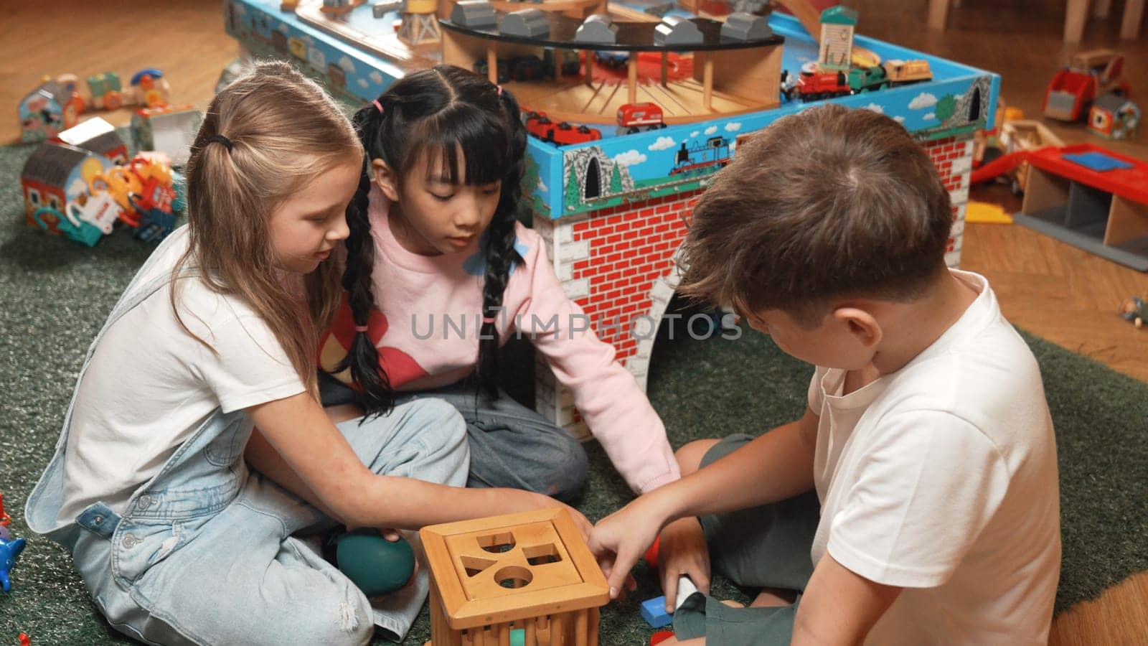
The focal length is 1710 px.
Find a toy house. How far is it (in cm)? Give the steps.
Location: (61, 189)
Edge pixels: (57, 143), (64, 235)
Span in the image = √((64 - 57)² + (235 - 143)²) = 92 px
Real span ≈ 15.3 cm
Distance = focal length · real span / span in the image = 1710 · 15.3 / 92 = 284.4 cm
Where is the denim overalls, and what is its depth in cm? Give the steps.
Location: (239, 531)
Edge pixels: (36, 531), (463, 483)
Span in the image = √((463 - 36)² + (531 - 483)²) = 430 px
Real span ≈ 47.0 cm
Distance = focal length · real span / span in the image = 1710 · 47.0 / 430 = 186.9 cm
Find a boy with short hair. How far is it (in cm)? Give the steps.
Location: (866, 422)
Edge pixels: (829, 105), (884, 642)
Span in the image = √((884 - 829)² + (642 - 105)²) = 540 px
Real span ≈ 49.4 cm
Distance = focal length · real span / span in the image = 1710 · 49.4 / 540 = 156.4 cm
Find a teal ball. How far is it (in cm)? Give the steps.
Location: (374, 561)
Edge pixels: (336, 548), (411, 573)
Span in the image = √((411 - 336)² + (573 - 548)²) = 79 px
Real span ≈ 9.0 cm
Distance = focal length · real span / span in the image = 1710 · 9.0 / 79 = 194.8 cm
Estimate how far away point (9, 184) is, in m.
3.114
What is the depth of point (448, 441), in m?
2.062
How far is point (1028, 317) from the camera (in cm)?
265.9
